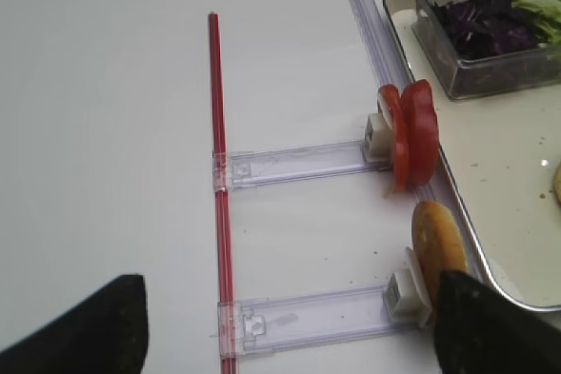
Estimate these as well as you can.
The tomato slice at 388,100 lies to the gripper's right.
Ignoring sideways offset, the tomato slice at 388,100 is ahead of the fingertips along the tool axis by 26.7 cm.
